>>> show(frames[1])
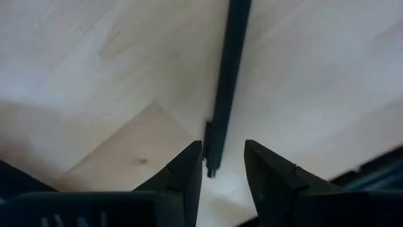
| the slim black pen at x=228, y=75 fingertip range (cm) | 4.2 |
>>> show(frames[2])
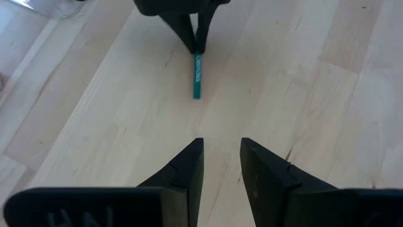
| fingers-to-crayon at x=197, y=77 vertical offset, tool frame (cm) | up: 1.7 |
